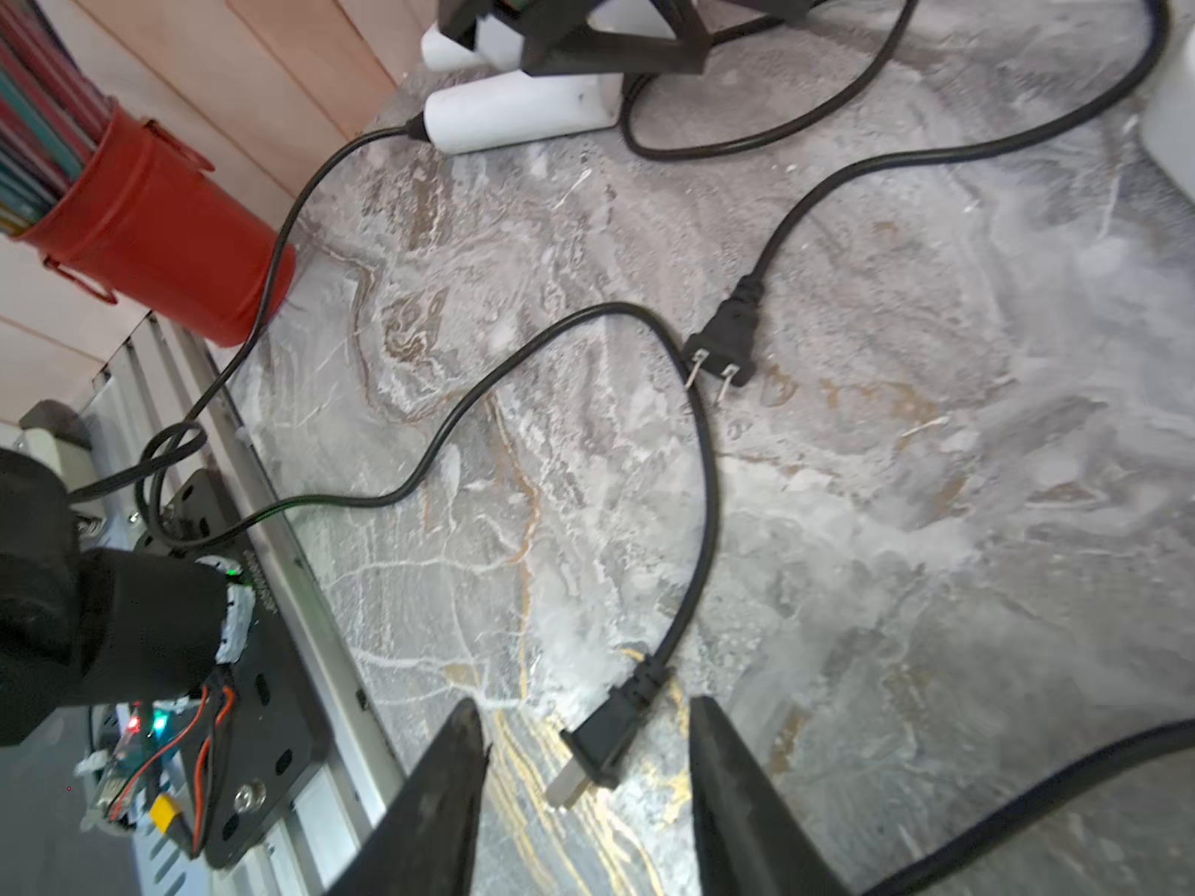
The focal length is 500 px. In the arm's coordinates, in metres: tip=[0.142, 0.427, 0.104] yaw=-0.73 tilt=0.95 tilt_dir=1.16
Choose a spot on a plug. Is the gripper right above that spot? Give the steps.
Plug: at (719, 346)
Going straight down, the gripper lands at: (697, 708)
Offset right in the picture ~ 0.023 m
Offset up in the picture ~ 0.115 m
Picture right, in the arm's axes = (cos(yaw), sin(yaw)) = (cos(-0.73), sin(-0.73)) = (0.745, -0.667)
Picture up, in the arm's axes = (-sin(yaw), cos(yaw)) = (0.667, 0.745)
Move = offset right * picture right + offset up * picture up = 0.023 * (0.745, -0.667) + 0.115 * (0.667, 0.745) = (0.094, 0.070) m
Target = tip + move = (0.142, 0.427) + (0.094, 0.070) = (0.236, 0.497) m
Length of the move = sqrt(0.094**2 + 0.070**2) = 0.117 m
Lined up (within 0.02 m)? 0.117 >= 0.02, so no
